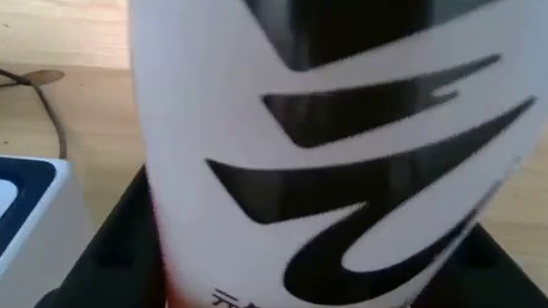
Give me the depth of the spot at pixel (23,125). 33 cm
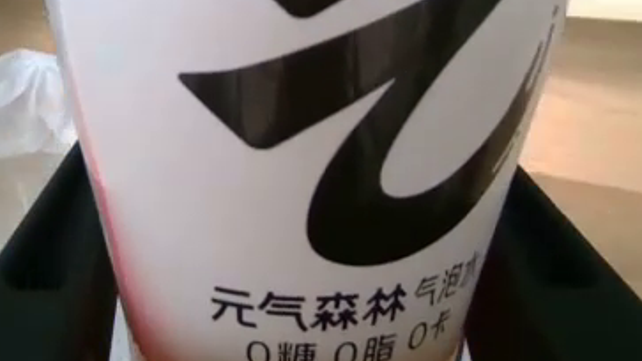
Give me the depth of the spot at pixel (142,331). 8 cm
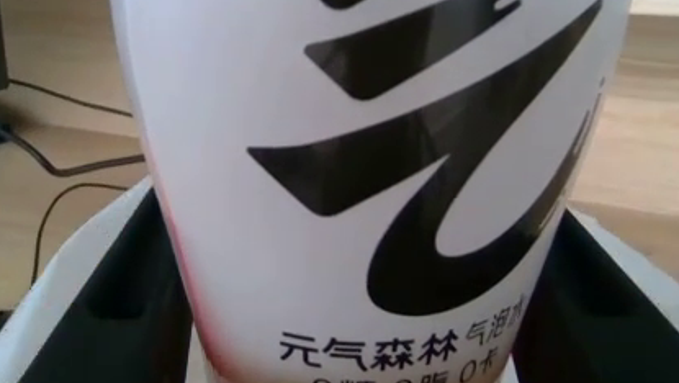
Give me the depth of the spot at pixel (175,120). 6 cm
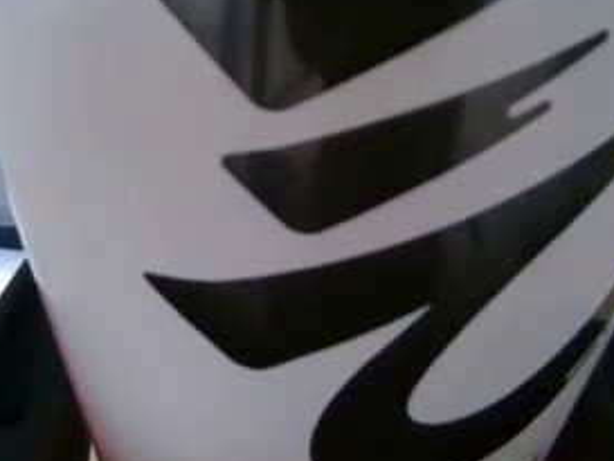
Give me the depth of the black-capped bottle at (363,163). 6 cm
